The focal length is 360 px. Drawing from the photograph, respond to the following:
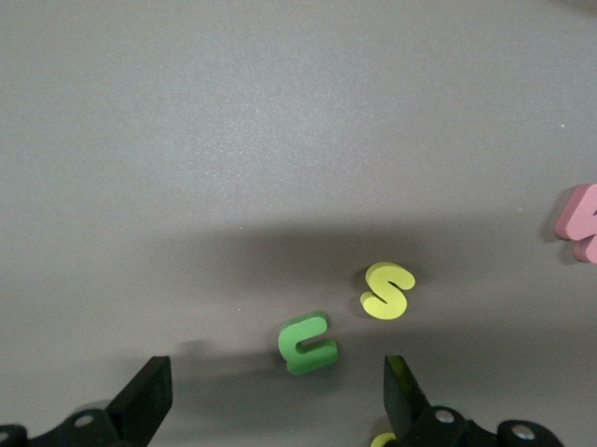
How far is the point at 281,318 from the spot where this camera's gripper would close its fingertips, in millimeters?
21

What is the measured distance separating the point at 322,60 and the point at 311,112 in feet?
0.072

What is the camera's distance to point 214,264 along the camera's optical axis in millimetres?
163

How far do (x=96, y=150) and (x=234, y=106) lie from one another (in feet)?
0.209

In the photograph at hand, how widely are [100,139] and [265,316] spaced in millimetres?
107

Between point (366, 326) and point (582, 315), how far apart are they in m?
0.101

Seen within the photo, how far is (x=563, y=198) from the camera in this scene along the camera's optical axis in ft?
0.525

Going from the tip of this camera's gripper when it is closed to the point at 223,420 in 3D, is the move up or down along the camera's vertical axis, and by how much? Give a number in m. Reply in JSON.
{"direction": "down", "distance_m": 0.030}

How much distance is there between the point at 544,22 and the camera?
0.497 ft

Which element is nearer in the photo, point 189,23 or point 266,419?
point 189,23

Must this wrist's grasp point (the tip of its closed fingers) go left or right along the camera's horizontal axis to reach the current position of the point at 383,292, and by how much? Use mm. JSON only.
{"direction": "right", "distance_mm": 46}

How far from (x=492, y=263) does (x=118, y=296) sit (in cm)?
17.2

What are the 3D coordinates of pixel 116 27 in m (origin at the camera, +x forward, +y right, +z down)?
(0.152, -0.078, -0.085)

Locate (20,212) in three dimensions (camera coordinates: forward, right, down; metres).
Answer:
(0.160, -0.126, -0.007)

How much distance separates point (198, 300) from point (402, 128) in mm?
119

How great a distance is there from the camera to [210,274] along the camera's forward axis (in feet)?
0.537

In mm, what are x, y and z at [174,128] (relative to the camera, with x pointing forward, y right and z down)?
(156, -55, -43)

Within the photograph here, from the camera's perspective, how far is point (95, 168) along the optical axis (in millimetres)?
158

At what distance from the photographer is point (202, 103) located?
6.11 inches

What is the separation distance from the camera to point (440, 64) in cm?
15.3

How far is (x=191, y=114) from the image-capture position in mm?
156

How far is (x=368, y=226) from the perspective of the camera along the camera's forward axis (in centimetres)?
16.1

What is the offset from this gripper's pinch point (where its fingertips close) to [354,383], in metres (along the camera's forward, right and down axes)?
(0.006, 0.036, 0.011)
